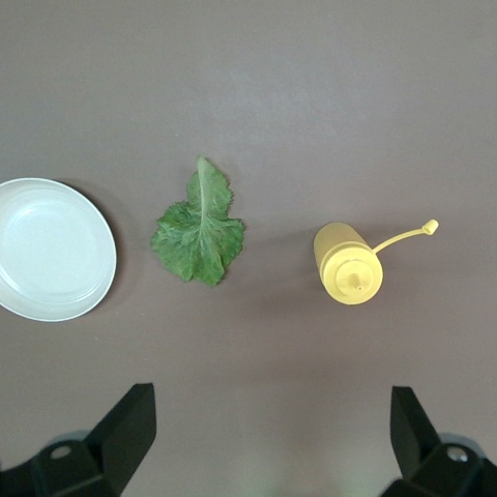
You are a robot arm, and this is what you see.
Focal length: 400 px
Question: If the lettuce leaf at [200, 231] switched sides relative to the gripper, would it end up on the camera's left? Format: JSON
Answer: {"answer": "no"}

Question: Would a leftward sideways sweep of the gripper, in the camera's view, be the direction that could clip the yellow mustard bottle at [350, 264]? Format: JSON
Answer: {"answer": "no"}

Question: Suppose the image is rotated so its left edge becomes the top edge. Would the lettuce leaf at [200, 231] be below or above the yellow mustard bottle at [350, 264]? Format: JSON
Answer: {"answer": "above"}

